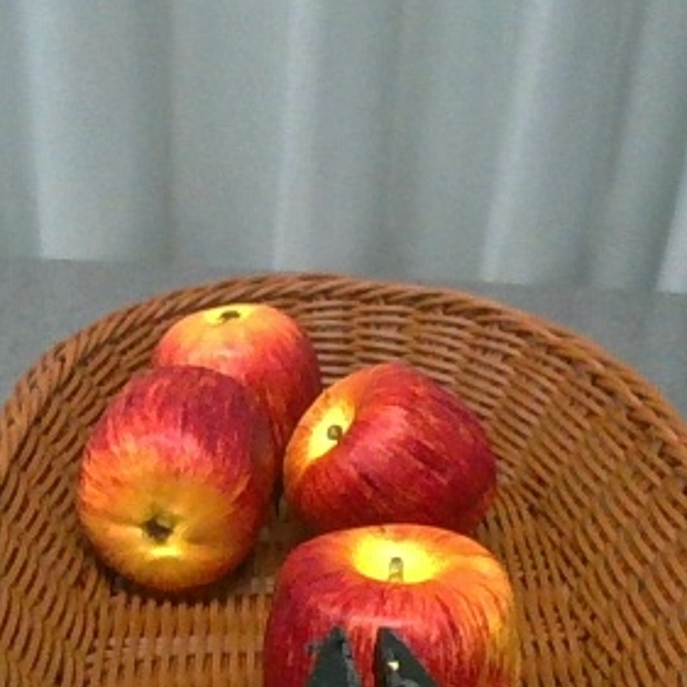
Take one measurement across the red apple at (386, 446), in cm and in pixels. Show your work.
Physical size ≈ 6.8 cm
Edge pixels: (287, 445), (490, 448)
Size in pixels = √((490 - 287)² + (448 - 445)²) = 203 px
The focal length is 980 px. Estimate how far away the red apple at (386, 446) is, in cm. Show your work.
Depth = focal length · physical size / size in pixels = 980 · 6.8 / 203 = 32.8 cm
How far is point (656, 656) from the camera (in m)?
0.282
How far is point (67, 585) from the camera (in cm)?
31.2
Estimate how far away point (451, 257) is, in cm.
67.1
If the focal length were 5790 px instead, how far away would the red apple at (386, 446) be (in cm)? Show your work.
Depth = focal length · physical size / size in pixels = 5790 · 6.8 / 203 = 194.0 cm
